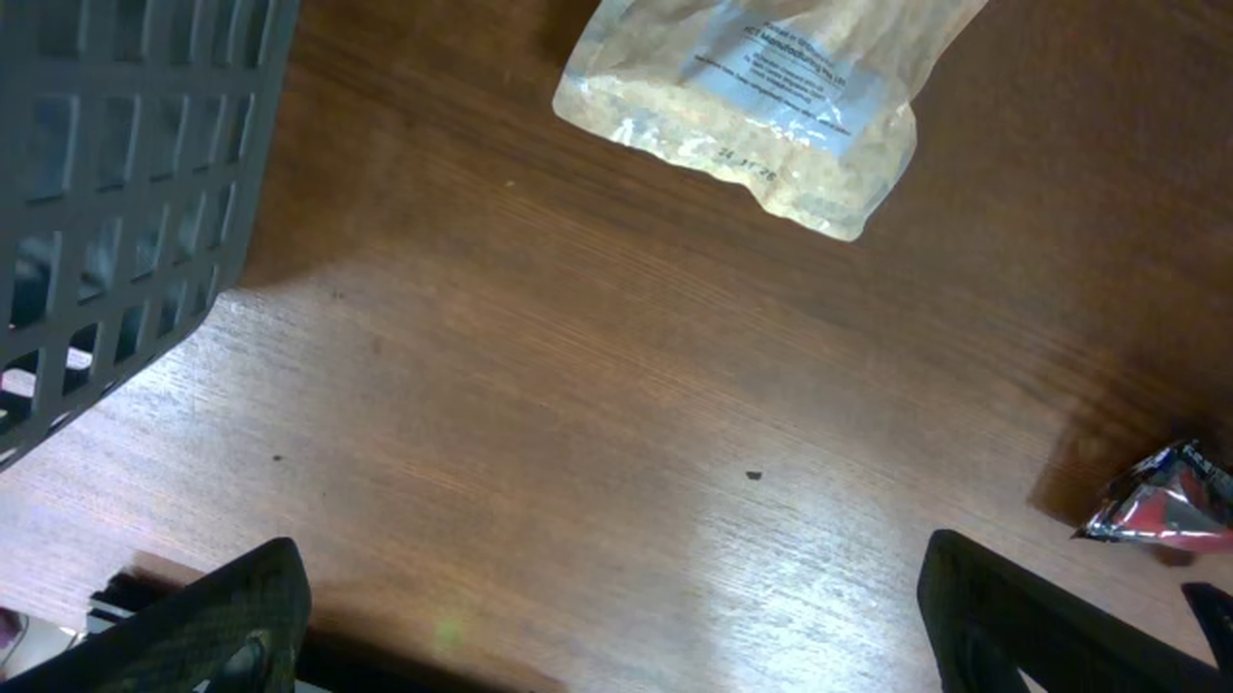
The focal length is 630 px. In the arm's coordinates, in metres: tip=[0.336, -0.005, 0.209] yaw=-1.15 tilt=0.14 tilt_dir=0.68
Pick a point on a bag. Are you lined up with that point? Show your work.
Bag: at (760, 89)
Where the gripper would land: (635, 273)
Gap right in the image ≈ 0.047 m
Gap up in the image ≈ 0.080 m
Image right, in the arm's axes = (cos(yaw), sin(yaw)) = (cos(-1.15), sin(-1.15)) = (0.408, -0.913)
Image up, in the arm's axes = (-sin(yaw), cos(yaw)) = (0.913, 0.408)
Move = gap right · image right + gap up · image up = 0.047 · (0.408, -0.913) + 0.080 · (0.913, 0.408) = (0.092, -0.010) m
New position = tip + move = (0.336, -0.005) + (0.092, -0.010) = (0.428, -0.015) m
Length of the move = √(0.092² + (-0.010)²) = 0.093 m
Lined up (within 0.02 m)? 0.093 ≥ 0.02, so no
